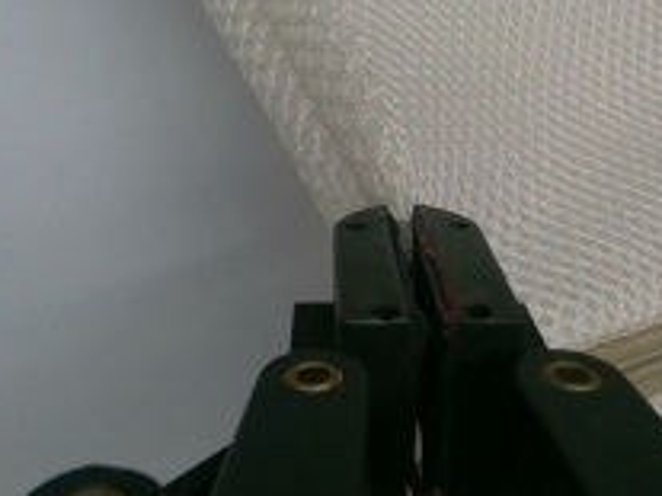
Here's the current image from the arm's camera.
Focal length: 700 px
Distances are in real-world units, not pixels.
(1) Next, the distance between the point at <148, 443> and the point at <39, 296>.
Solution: 0.038 meters
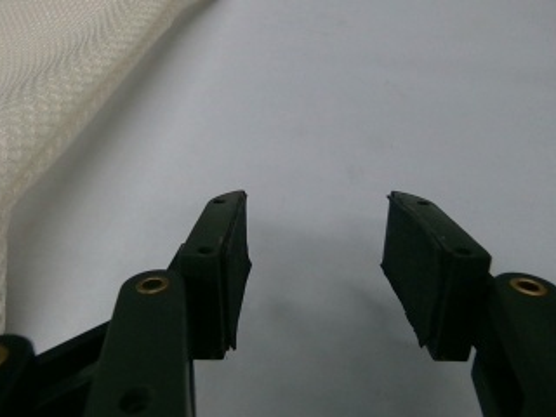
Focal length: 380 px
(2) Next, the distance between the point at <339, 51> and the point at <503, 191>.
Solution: 0.108 meters
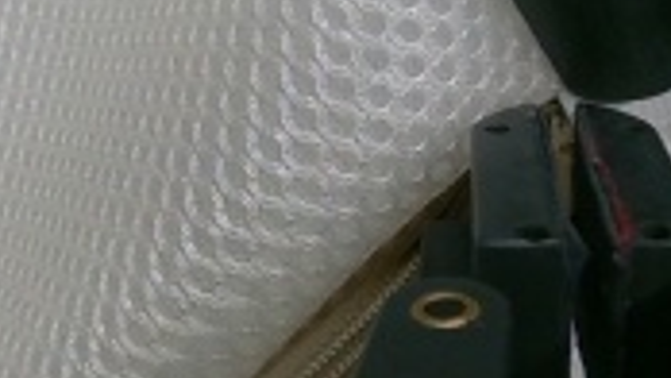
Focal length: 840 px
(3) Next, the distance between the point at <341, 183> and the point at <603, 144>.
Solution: 0.043 meters
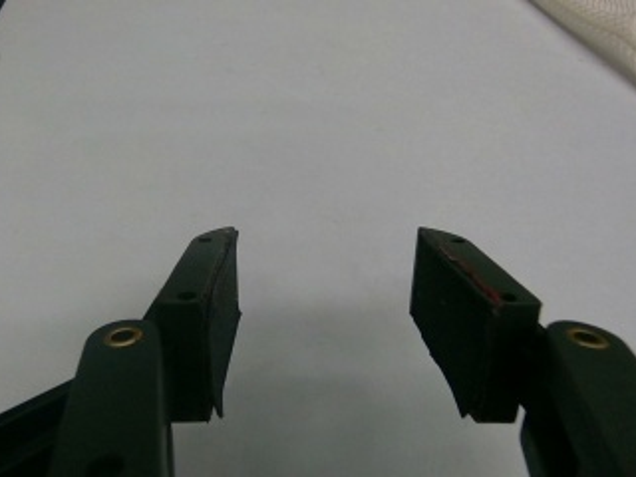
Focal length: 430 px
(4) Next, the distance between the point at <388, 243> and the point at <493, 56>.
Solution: 0.163 meters
